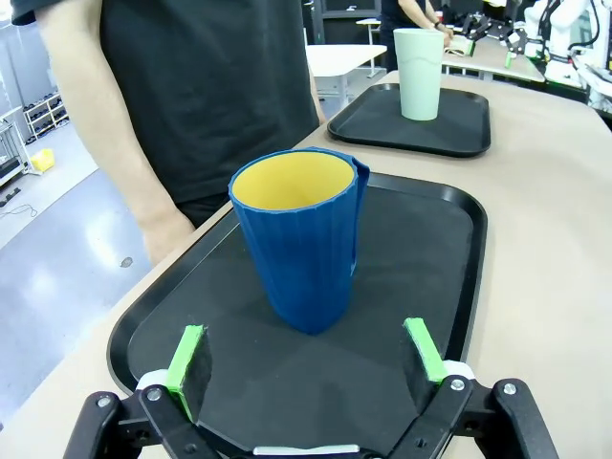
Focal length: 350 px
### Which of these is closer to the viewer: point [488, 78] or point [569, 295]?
Point [569, 295].

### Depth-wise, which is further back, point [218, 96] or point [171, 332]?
Point [218, 96].

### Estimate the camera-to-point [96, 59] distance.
About 12.0 in.

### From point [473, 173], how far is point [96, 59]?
About 19.1 in.

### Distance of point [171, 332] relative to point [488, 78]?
About 75.4 in.

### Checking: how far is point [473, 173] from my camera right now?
About 16.4 in.

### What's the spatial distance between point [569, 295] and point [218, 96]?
About 17.7 in.

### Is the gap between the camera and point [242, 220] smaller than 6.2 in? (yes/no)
No.

